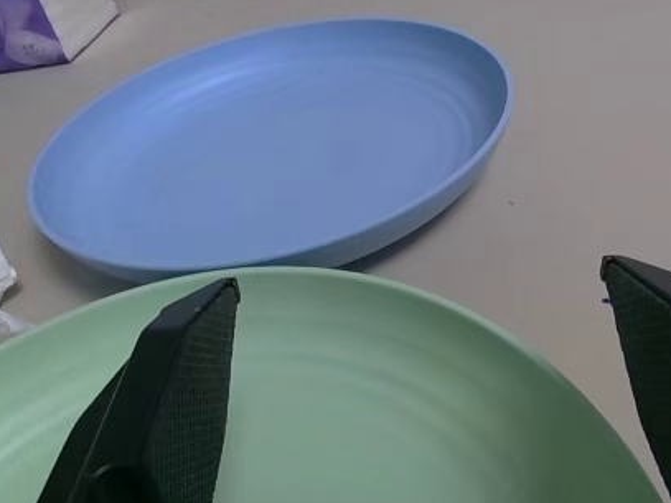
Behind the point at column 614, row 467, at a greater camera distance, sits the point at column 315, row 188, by 0.131 meters.
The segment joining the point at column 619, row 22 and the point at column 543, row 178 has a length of 0.156 meters.
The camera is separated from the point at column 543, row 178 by 0.241 meters.
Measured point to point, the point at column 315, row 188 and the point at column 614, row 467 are 0.162 meters apart.
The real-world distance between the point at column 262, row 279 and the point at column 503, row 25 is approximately 0.248 meters.
